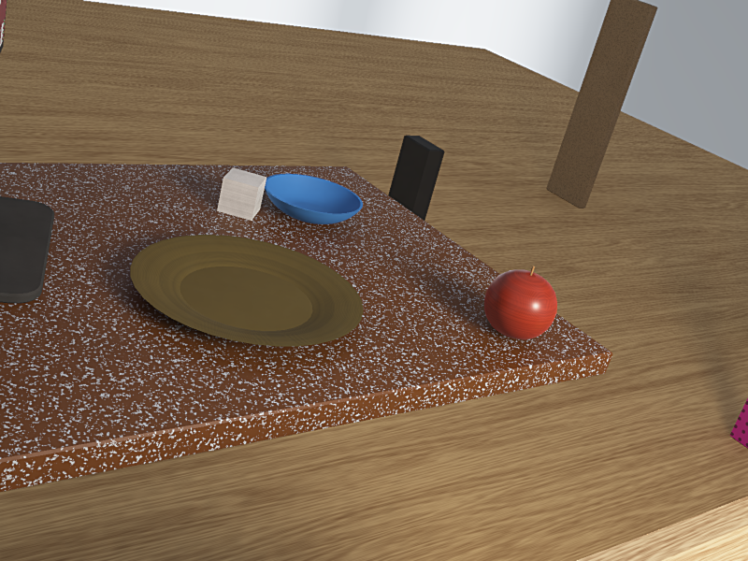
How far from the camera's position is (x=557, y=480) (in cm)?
208.4

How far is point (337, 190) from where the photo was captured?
1255 millimetres

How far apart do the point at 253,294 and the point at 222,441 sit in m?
0.23

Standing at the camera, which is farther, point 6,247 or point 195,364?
point 6,247

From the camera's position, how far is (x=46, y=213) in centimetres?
100.2

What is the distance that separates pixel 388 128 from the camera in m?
4.40

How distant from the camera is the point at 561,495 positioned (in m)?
2.04

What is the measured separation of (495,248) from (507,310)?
2.34 m

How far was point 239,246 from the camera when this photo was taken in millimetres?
1039

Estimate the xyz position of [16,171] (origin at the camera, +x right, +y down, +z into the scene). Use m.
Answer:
(-0.421, -0.128, 1.109)

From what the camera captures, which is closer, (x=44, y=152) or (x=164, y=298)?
(x=164, y=298)

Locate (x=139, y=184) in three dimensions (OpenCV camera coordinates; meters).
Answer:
(-0.290, -0.119, 1.166)

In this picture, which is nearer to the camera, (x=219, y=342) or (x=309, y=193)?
(x=219, y=342)

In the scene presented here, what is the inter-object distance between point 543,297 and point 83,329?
46.5 centimetres

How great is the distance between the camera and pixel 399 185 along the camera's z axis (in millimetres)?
2855

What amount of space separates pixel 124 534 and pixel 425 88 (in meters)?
4.15

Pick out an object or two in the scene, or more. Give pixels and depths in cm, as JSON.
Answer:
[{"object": "cube", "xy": [241, 194], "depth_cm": 113.8}]

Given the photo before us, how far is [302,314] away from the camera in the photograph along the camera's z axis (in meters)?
0.95
